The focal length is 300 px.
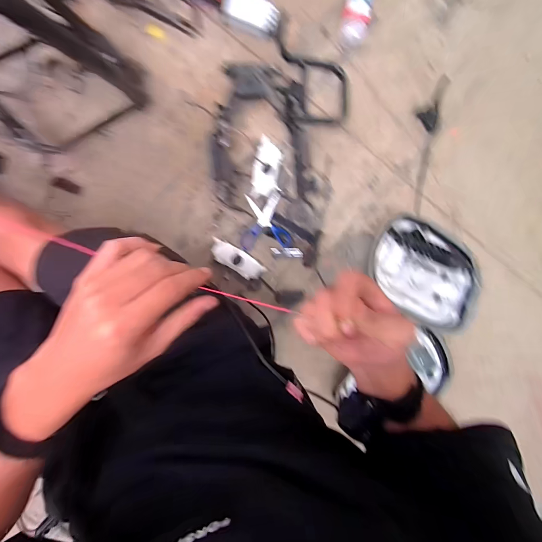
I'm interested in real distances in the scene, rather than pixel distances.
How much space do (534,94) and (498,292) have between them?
1.830ft

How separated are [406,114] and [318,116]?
0.26 meters

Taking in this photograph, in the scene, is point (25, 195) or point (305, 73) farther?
point (305, 73)

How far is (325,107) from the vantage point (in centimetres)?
74.8

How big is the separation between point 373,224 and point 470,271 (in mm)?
304

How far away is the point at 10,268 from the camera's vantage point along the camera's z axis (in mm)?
416

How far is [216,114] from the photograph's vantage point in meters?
0.67

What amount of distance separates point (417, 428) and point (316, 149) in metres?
0.66

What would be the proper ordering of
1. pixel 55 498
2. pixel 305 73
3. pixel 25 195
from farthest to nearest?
1. pixel 305 73
2. pixel 25 195
3. pixel 55 498

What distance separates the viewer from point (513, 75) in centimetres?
80.9

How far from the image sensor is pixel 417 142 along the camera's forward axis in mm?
794

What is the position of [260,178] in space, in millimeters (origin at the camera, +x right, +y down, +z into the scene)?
(-27, -233, 747)

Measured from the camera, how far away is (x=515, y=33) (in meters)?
0.80

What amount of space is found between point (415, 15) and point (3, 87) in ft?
3.24

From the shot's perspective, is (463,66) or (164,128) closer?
(164,128)

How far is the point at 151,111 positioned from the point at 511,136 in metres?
0.98

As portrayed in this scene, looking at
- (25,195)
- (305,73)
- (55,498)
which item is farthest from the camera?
(305,73)

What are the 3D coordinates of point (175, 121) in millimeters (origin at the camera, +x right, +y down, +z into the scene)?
(-232, -365, 722)

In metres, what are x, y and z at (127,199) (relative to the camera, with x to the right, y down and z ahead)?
(-0.347, -0.173, 0.713)

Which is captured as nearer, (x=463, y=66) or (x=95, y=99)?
(x=95, y=99)

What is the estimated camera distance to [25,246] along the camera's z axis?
1.332 feet

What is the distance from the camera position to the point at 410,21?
764 mm

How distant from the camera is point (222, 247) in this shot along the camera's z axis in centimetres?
74.0
